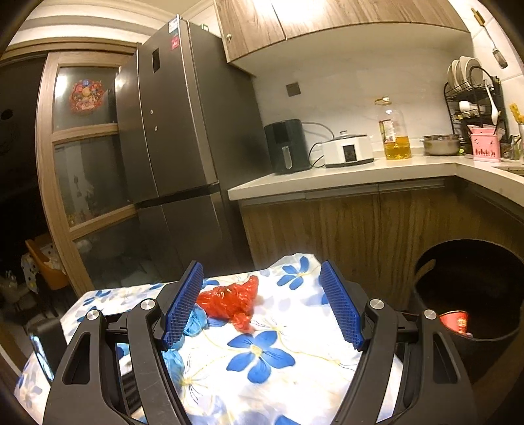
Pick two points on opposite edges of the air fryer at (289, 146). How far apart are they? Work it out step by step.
Physical span ~ 22.1 cm
Edge pixels: (268, 151), (306, 143)
Span in the image = sqrt((306 - 268)**2 + (151 - 143)**2) = 39 px
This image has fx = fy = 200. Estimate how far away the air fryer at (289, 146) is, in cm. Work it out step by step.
Depth = focal length * physical span / span in the image = 200 * 22.1 / 39 = 113.3 cm
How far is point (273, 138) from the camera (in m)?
1.074
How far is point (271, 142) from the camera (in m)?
1.088
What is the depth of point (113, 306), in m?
0.374
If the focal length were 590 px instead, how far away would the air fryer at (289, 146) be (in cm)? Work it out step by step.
Depth = focal length * physical span / span in the image = 590 * 22.1 / 39 = 334.3 cm
